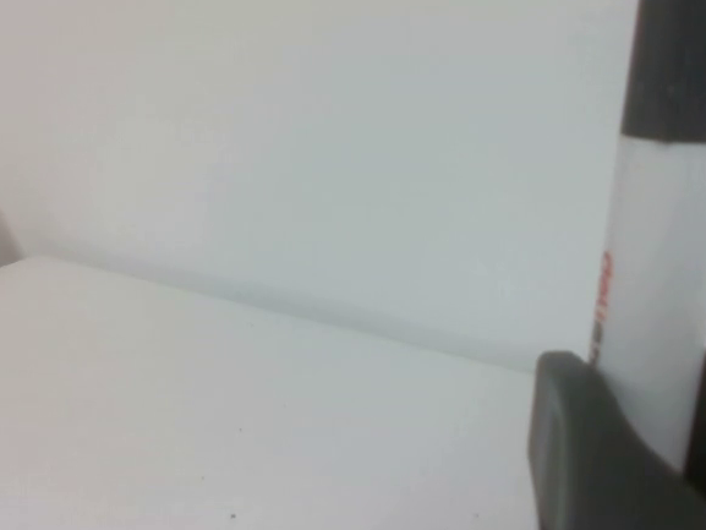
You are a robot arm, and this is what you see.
Query: Estimate how far pixel (384,504) lies from pixel (294,158) in the physical scene. (in cm)
Result: 26.5
Query: In this picture, how far from the camera is pixel (384,504) (cm)?
Result: 42.2
Query: Depth reading at pixel (625,509) (cm)?
Result: 7.0
